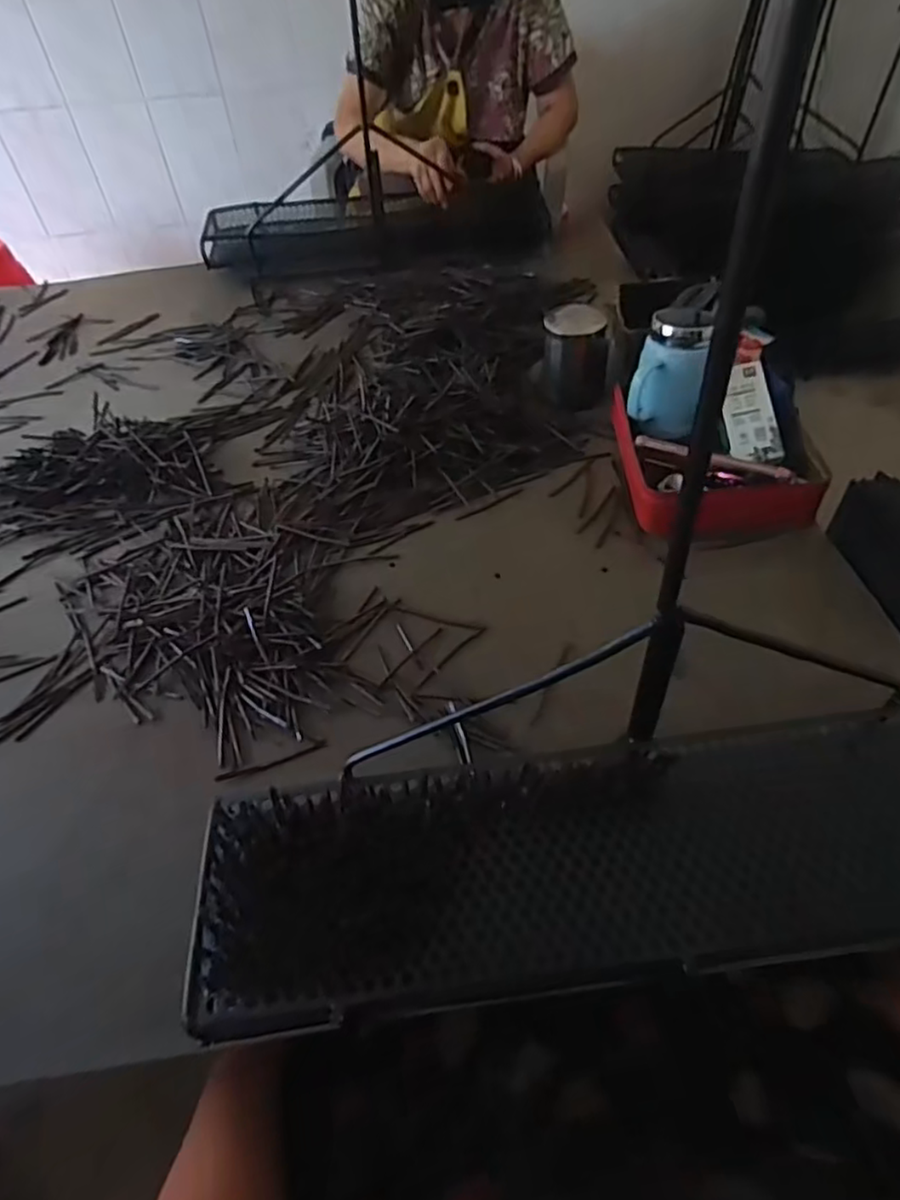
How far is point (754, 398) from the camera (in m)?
0.765
